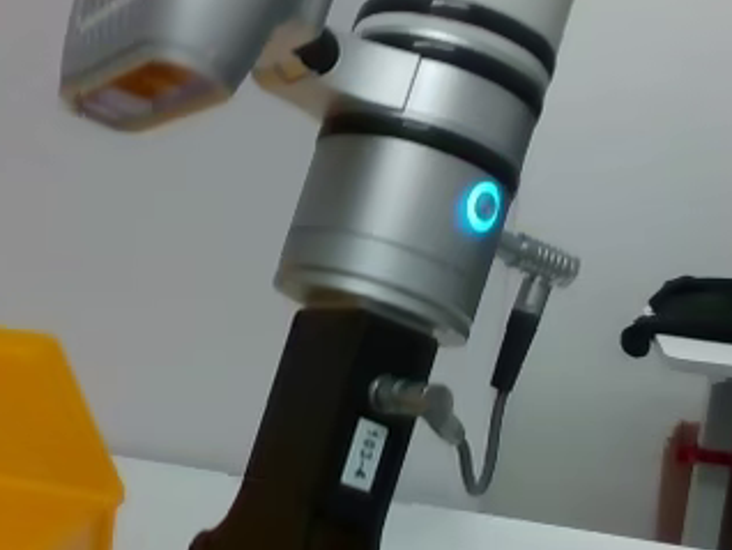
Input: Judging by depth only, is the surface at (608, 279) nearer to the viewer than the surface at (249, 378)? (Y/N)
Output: N
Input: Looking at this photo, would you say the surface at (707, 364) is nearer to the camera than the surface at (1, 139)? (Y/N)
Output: N
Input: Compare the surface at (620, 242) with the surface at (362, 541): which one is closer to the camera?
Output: the surface at (362, 541)
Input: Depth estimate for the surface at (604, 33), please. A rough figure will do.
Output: 258 centimeters
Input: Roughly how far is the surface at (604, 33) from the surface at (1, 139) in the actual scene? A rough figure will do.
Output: 188 centimeters
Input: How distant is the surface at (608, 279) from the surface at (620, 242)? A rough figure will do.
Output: 7 centimeters
